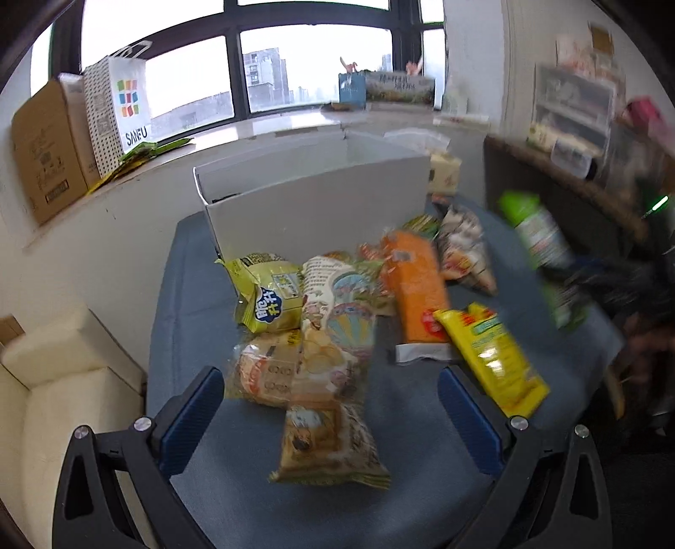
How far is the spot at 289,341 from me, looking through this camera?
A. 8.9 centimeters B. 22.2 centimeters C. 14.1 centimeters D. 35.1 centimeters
B.

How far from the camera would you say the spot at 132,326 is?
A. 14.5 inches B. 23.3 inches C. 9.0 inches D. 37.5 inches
B.

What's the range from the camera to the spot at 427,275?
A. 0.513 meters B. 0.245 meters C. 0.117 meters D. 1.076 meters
B.

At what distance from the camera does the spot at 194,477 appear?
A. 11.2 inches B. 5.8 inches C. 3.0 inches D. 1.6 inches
B.

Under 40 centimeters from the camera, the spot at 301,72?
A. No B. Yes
A.

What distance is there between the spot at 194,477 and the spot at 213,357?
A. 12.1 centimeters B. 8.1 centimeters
A.

